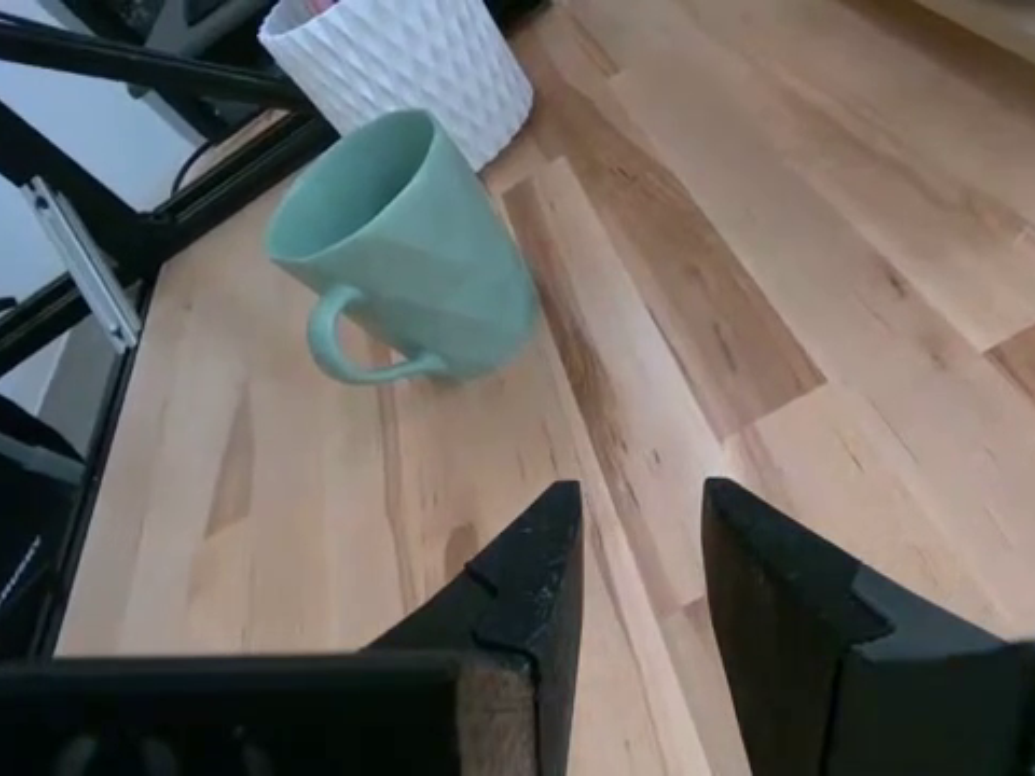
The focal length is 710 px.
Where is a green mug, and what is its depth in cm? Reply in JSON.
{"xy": [387, 236], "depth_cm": 26.4}
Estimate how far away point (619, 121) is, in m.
0.403
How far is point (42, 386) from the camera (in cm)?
242.3
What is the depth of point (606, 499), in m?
0.261
